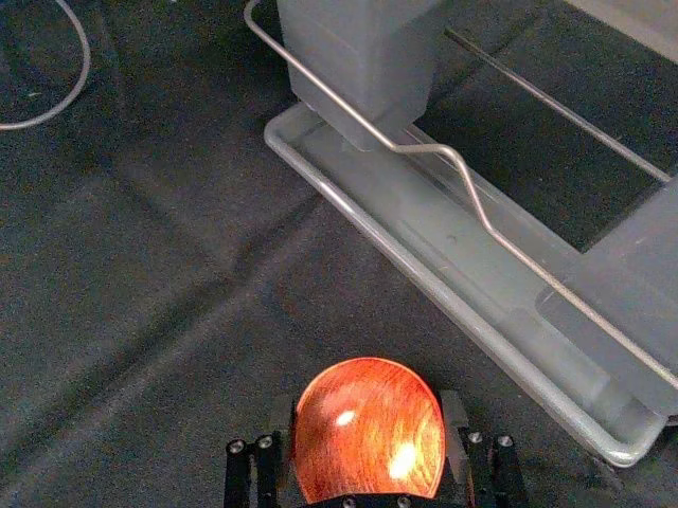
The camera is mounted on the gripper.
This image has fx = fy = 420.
What depth would a depth sensor at the camera report for point (118, 73)?
Answer: 0.288 m
i need the depth for point (443, 199)
Answer: 0.232 m
Depth check: is point (535, 473) in front of point (42, 282) from the camera's point of view? Return a boolean.
Answer: true
